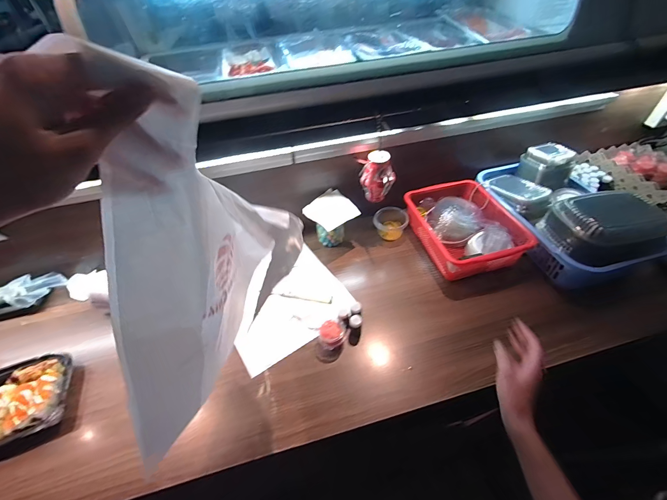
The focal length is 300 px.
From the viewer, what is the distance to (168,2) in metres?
0.564

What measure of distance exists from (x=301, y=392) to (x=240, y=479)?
32.34 inches

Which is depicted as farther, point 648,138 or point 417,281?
point 648,138

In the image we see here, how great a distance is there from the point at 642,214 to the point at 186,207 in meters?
1.039

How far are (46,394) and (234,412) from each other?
0.405m

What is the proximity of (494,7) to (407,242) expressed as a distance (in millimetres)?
785

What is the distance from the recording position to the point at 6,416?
1.984 feet

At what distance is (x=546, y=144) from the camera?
94.8 centimetres

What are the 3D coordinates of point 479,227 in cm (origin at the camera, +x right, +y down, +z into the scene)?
(42.1, -6.4, 84.6)

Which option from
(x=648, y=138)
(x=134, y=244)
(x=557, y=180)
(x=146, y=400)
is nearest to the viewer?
(x=134, y=244)

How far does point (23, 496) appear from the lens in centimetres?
54.1

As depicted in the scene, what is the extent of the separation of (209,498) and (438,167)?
57.88 inches

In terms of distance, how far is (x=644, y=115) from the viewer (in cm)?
104.4

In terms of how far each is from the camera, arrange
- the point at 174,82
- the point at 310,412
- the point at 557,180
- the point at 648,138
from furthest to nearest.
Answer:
the point at 648,138, the point at 557,180, the point at 310,412, the point at 174,82

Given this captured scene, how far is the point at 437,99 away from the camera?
85.8cm

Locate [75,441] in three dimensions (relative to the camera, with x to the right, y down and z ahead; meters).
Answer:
(-0.519, 0.387, 0.598)

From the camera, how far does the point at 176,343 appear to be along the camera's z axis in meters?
0.335

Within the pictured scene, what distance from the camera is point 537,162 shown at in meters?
0.917

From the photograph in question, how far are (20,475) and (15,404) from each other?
0.137m

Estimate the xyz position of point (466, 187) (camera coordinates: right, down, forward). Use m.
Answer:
(0.438, -0.204, 0.968)

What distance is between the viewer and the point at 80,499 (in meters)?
0.552

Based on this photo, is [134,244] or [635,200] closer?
[134,244]

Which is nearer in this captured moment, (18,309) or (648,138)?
(18,309)
